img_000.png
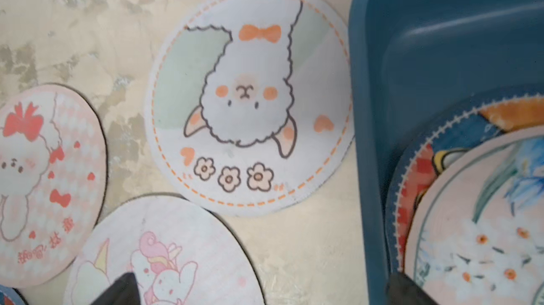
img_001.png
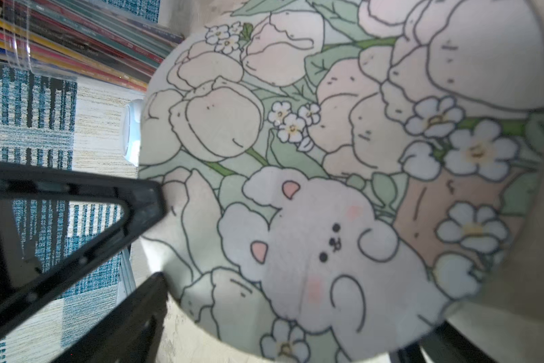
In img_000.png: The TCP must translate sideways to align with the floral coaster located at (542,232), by 5.8 in right.
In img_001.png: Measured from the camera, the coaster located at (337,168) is 3.6 in away.
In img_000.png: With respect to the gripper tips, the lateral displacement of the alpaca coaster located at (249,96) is 0.5 in left.
